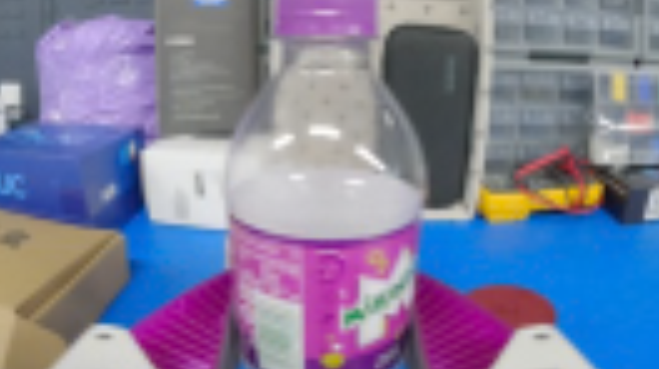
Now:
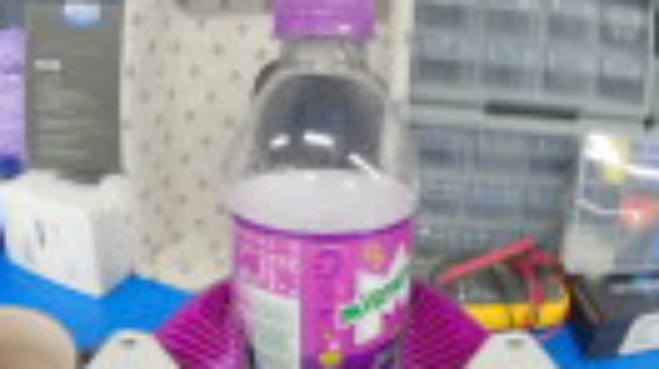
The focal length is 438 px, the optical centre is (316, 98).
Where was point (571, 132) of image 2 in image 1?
[586, 70]
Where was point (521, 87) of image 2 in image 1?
[550, 40]
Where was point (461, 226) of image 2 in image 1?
[517, 144]
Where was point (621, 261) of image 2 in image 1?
[633, 156]
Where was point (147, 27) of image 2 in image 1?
hidden
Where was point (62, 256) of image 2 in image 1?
[222, 200]
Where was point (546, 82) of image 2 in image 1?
[566, 36]
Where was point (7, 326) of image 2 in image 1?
hidden
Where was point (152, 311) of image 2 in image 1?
hidden
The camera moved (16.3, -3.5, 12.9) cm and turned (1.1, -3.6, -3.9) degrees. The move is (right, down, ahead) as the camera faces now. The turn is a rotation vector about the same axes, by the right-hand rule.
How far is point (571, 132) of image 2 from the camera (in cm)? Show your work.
Same point in image 1: (586, 70)
Lens distortion: too large to triangulate
Depth by eye ≈ 37.6 cm
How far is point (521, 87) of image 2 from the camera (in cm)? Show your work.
Same point in image 1: (550, 40)
Lens distortion: too large to triangulate
Depth by eye ≈ 38.9 cm
